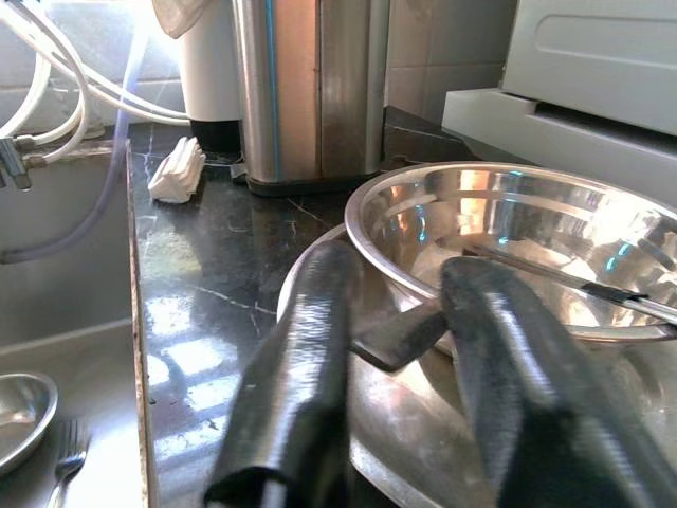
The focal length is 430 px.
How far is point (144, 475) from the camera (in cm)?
14.0
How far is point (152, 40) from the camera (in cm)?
44.4
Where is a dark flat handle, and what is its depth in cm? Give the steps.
Pixel: (397, 334)
Edges: (390, 317), (412, 361)
Span in the image = sqrt((412 - 390)**2 + (361 - 317)**2) = 49 px
True span ~ 1.1 cm
Distance from the camera = focal length * true span / span in the image = 430 * 1.1 / 49 = 9.7 cm
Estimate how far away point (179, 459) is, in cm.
14.2
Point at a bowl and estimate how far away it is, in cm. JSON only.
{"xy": [508, 228], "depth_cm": 22.1}
